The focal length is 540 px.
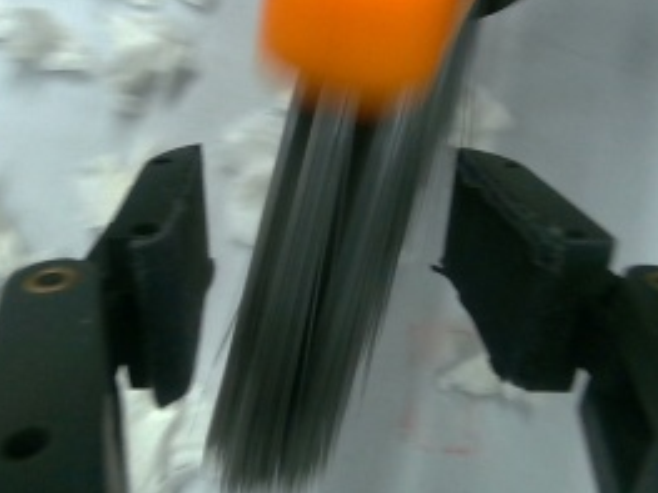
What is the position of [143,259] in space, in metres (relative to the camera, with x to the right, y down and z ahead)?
(-0.027, 0.002, 0.077)

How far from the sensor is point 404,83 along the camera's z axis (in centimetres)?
9.9

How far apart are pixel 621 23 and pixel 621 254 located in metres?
0.121

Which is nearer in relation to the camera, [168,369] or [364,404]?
[168,369]

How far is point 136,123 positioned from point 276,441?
0.158 meters

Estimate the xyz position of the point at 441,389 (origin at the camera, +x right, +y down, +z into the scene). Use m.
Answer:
(0.040, 0.052, 0.200)

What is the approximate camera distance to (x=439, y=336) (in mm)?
207

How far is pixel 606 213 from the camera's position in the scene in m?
0.233

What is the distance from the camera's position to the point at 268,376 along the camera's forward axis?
10.7cm

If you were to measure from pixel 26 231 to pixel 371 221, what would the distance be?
0.508 feet

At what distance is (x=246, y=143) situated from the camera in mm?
219

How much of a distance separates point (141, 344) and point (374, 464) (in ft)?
0.423

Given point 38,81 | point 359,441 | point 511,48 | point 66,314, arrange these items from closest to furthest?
point 66,314
point 359,441
point 38,81
point 511,48

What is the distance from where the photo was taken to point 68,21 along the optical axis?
231mm

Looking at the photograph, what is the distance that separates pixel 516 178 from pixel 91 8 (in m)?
0.216

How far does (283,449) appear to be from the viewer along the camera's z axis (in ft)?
0.362

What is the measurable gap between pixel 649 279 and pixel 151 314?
0.241 feet

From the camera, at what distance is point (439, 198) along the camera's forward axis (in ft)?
0.739

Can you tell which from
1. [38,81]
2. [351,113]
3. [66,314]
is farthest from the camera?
[38,81]

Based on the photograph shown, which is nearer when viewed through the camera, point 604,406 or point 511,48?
point 604,406

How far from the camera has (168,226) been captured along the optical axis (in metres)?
0.081

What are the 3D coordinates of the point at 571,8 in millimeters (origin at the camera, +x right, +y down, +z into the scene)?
(117, -115, 268)

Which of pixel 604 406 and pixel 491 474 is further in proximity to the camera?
pixel 491 474
